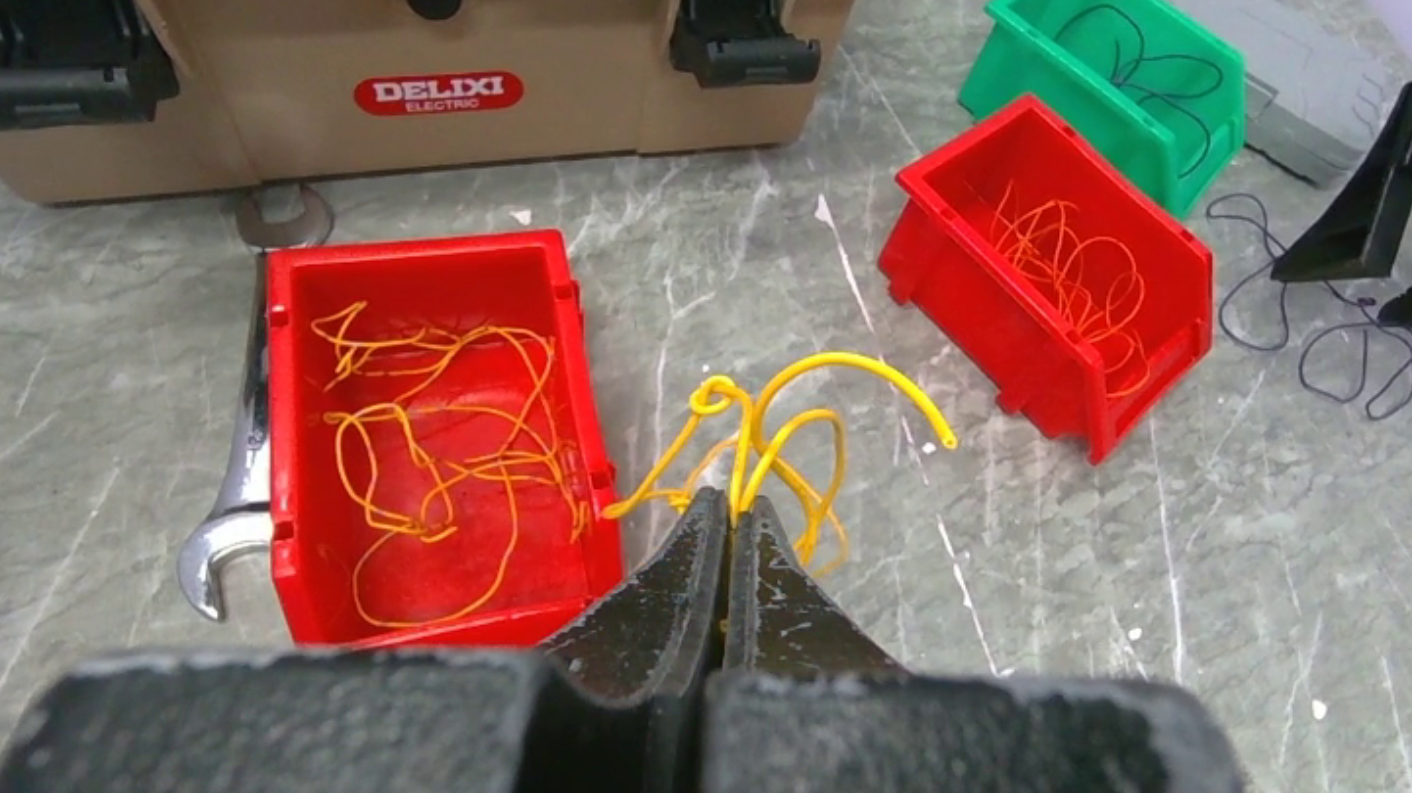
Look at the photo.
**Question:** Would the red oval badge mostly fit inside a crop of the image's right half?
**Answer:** no

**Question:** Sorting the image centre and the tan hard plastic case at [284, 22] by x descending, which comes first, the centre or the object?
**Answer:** the centre

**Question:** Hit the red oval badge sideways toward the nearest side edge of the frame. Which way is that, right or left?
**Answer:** left

